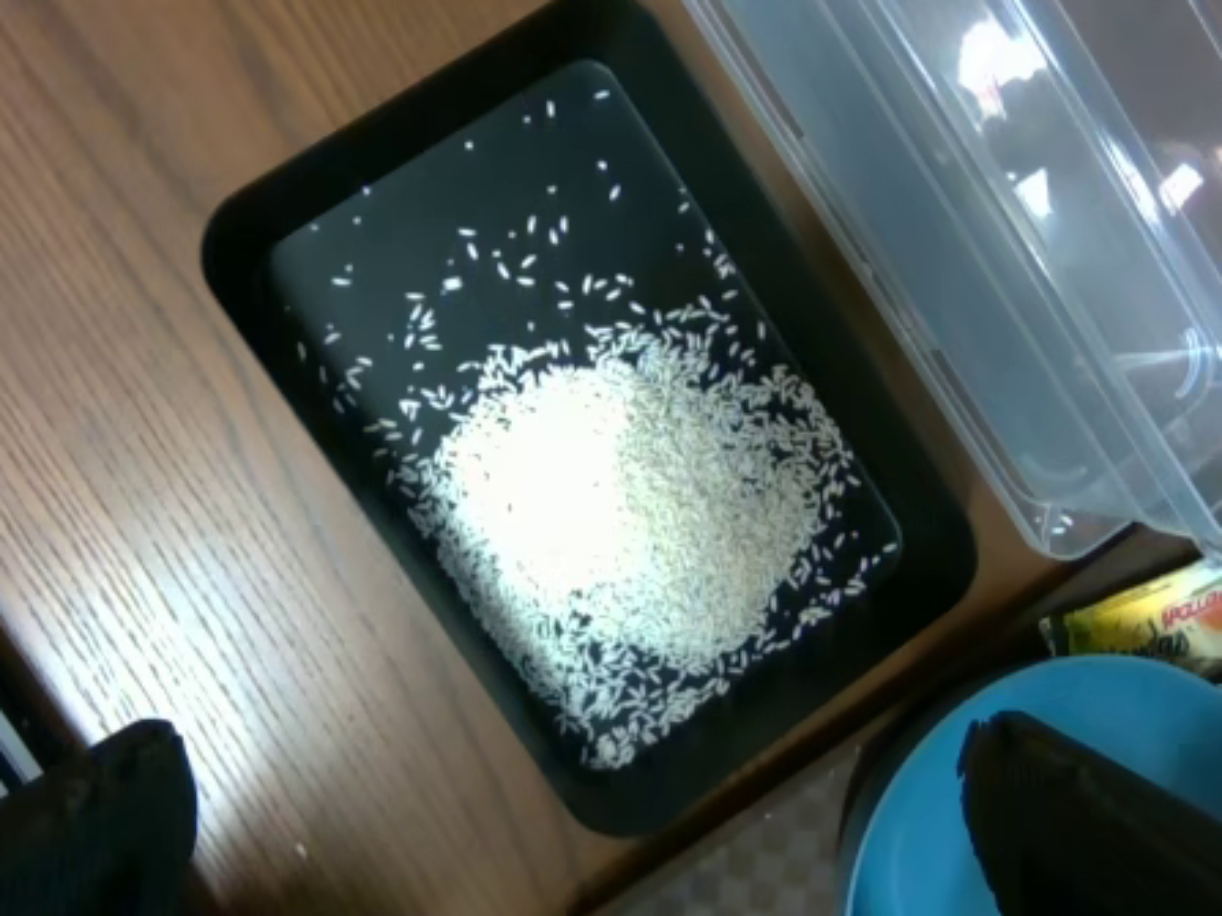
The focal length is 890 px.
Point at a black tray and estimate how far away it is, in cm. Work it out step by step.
Position in the image: (594, 25)
Endpoints: (394, 99), (813, 706)
Size in pixels = √((813 - 394)² + (706 - 99)²) = 738 px
Actual size ≈ 28.8 cm
Distance from the camera = focal length × actual size / size in pixels = 890 × 28.8 / 738 = 34.7 cm
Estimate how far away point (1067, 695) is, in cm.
36.5
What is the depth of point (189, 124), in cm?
33.3
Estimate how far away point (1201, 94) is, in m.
0.338
